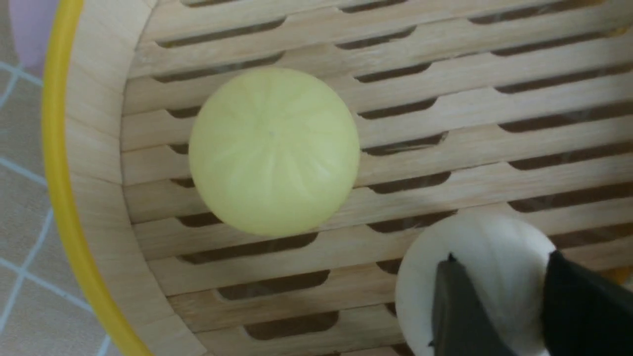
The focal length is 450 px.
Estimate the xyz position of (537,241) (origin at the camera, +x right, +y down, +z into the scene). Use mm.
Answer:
(60, 16, 128)

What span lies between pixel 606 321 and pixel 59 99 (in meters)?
0.168

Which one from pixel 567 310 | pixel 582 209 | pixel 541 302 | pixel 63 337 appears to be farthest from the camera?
pixel 63 337

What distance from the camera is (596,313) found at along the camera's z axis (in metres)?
0.087

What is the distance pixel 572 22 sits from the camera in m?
0.165

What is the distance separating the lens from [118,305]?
14.8cm

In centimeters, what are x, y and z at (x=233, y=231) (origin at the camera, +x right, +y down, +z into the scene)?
(-3.5, 1.7, 17.1)

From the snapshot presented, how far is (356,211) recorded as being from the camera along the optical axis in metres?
0.168

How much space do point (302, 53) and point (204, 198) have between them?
0.227 feet

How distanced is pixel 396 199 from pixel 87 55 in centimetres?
12.2

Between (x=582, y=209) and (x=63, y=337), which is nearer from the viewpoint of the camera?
(x=582, y=209)

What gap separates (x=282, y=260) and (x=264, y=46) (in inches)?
3.35

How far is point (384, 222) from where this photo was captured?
6.55 inches

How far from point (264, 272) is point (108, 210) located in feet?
0.201

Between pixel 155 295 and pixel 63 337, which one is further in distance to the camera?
pixel 63 337

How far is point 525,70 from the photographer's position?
0.543 ft

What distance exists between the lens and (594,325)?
0.086 meters

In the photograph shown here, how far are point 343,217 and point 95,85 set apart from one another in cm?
10.3

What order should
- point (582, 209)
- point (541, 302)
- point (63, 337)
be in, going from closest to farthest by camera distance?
point (541, 302), point (582, 209), point (63, 337)

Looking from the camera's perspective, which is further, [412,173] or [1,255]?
[1,255]

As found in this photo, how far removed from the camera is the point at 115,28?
0.168 metres

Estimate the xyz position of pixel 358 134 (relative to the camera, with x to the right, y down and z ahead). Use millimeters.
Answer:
(13, -20, 172)

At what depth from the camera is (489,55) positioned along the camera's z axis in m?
0.168
